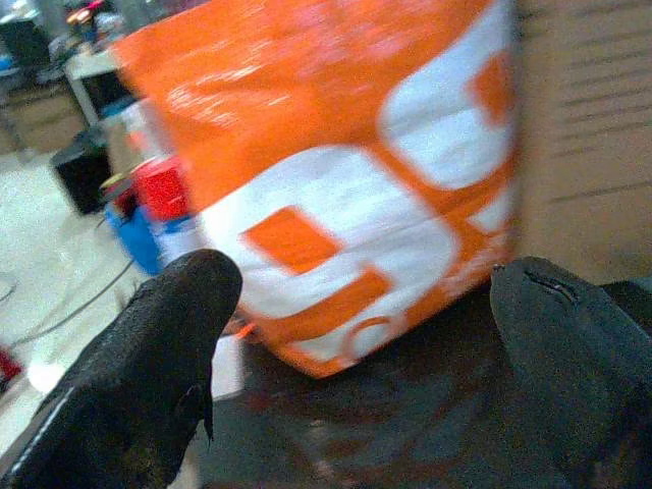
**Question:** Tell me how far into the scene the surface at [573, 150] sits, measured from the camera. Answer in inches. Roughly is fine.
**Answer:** I'd estimate 14 inches.

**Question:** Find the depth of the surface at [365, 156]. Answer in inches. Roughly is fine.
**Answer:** Approximately 12 inches.

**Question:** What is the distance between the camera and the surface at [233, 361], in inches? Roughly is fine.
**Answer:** 17 inches.

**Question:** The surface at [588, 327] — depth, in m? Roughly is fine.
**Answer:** It's 0.07 meters away.

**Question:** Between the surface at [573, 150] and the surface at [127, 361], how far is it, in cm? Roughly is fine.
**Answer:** The distance is about 38 centimeters.

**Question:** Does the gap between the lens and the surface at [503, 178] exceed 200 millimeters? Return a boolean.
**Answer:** True

